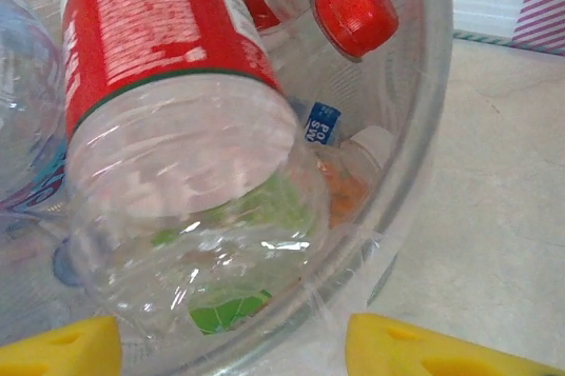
My hand camera: how far up or down to the red label at (149, 18) from my aim? Answer in a sentence. Answer: Looking through the wrist camera, the vertical separation between the gripper's forward line and the red label at (149, 18) is 63 mm up.
What two moves in the plane at right angles to the fingers would put the TCP in line with the red cap at (354, 10)? Answer in a sentence. Answer: To aim the arm at the red cap at (354, 10), jog it 44 mm to the right and 62 mm up.
Relative to the gripper, is the red label at (149, 18) on the left? Write 1 for yes and 0 for no. Answer: 1
After a 70 mm push forward along its pointing axis, is the end effector still shy of the red cap at (354, 10)? Write 1 for yes and 0 for no. Answer: 1
